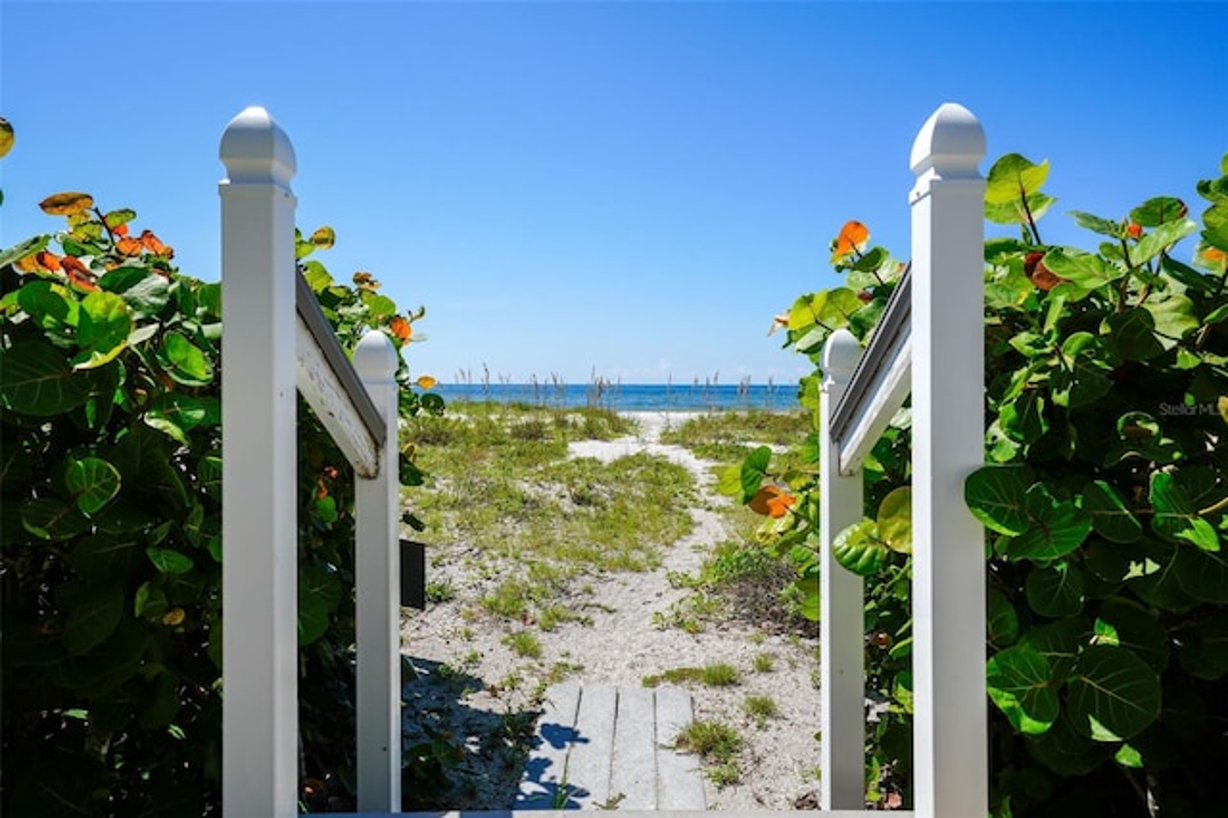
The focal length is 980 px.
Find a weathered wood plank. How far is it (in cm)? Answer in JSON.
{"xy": [549, 751], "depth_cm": 330.2}
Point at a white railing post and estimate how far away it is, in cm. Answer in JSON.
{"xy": [839, 600], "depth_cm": 237.9}
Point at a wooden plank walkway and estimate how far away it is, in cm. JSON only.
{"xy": [611, 751], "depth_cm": 328.2}
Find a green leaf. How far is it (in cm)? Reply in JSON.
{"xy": [1111, 694], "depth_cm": 167.6}
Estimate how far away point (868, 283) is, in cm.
236.8
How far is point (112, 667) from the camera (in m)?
1.768
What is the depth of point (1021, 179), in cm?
192.0
